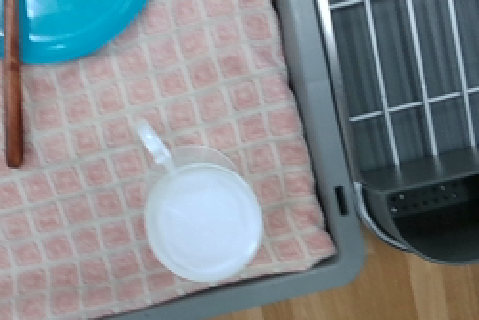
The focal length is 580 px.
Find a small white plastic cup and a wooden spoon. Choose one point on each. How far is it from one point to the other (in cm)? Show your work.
Small white plastic cup: at (202, 211), depth ≈ 32.9 cm
Wooden spoon: at (14, 94), depth ≈ 37.9 cm
Gap across the image ≈ 14.0 cm
Depth gap = 37.9 - 32.9 = 5.0 cm
Total distance = √(gap across the image² + depth gap²) = √(14.0² + 5.0²) = 14.9 cm
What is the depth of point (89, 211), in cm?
40.4
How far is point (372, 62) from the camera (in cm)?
45.2
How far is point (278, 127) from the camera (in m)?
0.39
